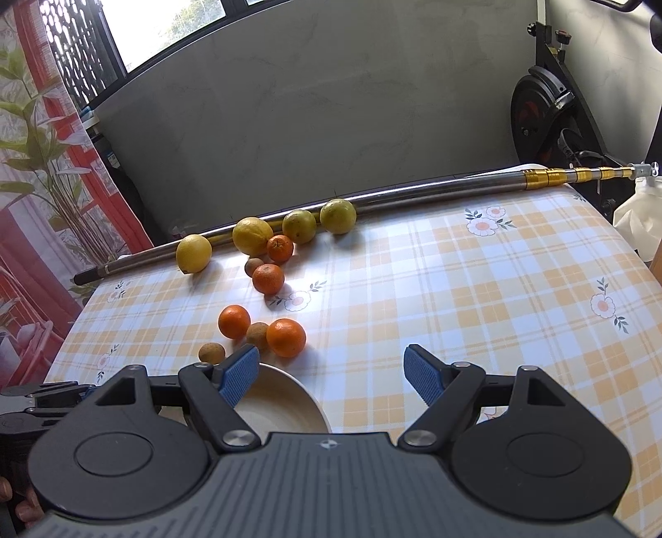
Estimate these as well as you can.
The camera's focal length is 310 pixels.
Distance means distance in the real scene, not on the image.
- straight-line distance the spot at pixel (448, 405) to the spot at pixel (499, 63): 146.7 cm
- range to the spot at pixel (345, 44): 100.3 cm
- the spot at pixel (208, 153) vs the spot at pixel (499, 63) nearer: the spot at pixel (499, 63)
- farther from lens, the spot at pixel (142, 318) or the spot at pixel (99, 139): the spot at pixel (99, 139)
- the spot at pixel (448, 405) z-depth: 6.8 cm
